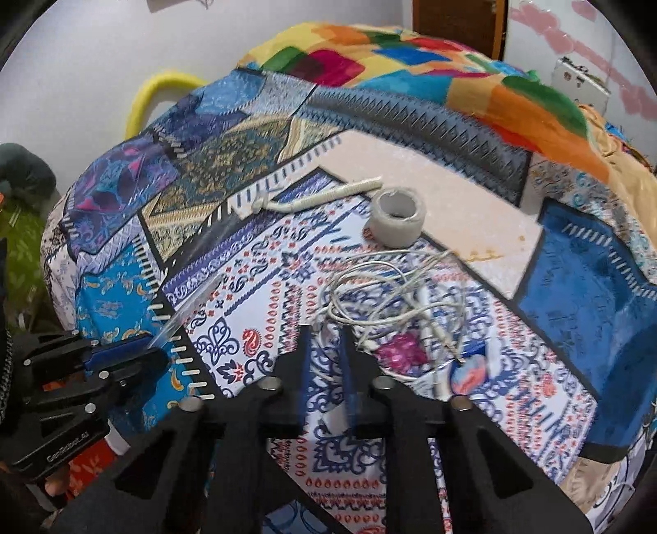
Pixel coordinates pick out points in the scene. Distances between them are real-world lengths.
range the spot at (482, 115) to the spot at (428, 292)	24 centimetres
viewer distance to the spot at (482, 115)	21 centimetres
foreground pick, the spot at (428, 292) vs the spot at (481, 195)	the spot at (428, 292)
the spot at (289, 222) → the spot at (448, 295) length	13 centimetres
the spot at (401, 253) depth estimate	16 centimetres
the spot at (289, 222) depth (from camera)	19 centimetres
